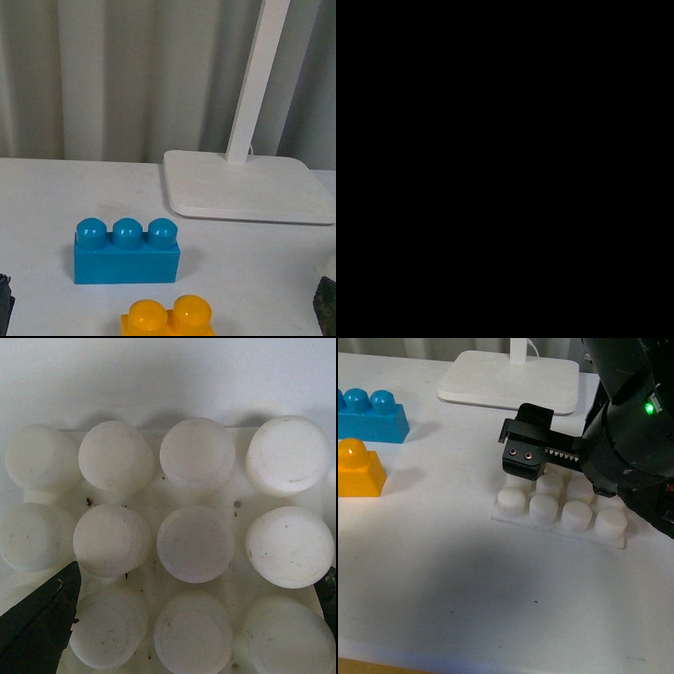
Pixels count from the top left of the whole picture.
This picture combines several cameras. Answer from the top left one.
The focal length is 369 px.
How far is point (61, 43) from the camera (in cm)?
54.1
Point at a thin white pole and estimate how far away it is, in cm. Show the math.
Pixel: (256, 72)
Edge pixels: (244, 74), (267, 80)
Span in the image = sqrt((267 - 244)**2 + (80 - 74)**2) = 24 px
Real span ~ 3.1 cm
Distance = focal length * real span / span in the image = 369 * 3.1 / 24 = 47.7 cm
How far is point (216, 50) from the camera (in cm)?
54.5
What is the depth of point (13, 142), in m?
0.603
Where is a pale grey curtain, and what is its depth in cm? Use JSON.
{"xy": [61, 72], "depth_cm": 57.0}
